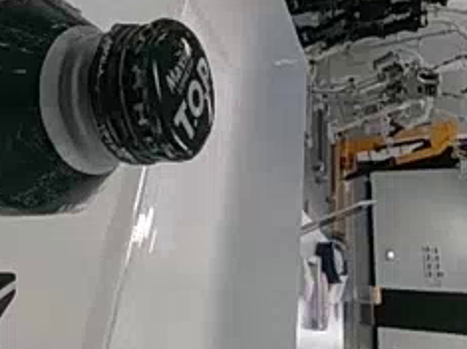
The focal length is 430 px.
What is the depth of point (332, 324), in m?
1.435
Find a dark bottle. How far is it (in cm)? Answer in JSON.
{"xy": [18, 100], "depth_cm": 10.5}
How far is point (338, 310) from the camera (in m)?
1.571
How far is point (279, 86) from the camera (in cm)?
49.9
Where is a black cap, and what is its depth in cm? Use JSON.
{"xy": [150, 80], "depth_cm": 10.1}
